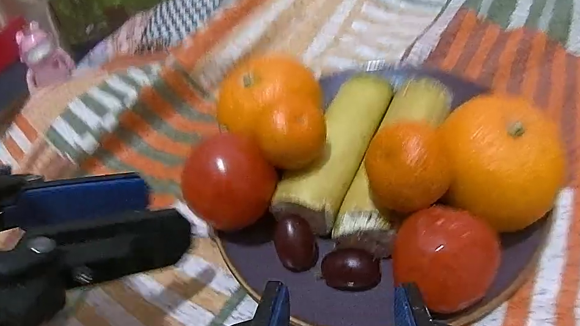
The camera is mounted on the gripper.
Jaw opening for the red tomato at [228, 182]?
(A) 9.7 cm
(B) 4.5 cm
B
Depth to the dark purple plate, please.
(A) 9.3 cm
(B) 16.1 cm
B
How far is the red tomato at [228, 182] from where the picture was taken?
(A) 9.2 cm
(B) 17.1 cm
(C) 31.8 cm
B
